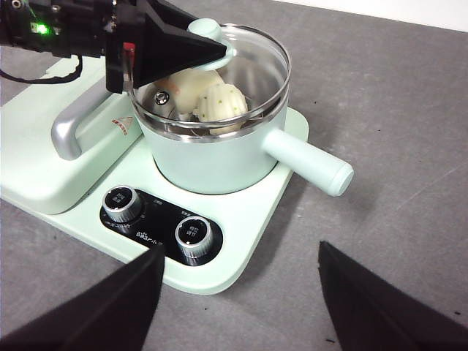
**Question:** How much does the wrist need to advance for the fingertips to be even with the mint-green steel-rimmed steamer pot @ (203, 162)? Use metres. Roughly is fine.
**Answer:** 0.19 metres

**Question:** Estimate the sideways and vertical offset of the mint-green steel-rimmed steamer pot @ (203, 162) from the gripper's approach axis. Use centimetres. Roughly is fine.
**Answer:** left: 3 centimetres, then down: 3 centimetres

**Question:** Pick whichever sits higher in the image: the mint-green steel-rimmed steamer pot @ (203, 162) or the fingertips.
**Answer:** the mint-green steel-rimmed steamer pot @ (203, 162)

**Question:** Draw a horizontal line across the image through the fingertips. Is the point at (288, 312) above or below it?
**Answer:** below

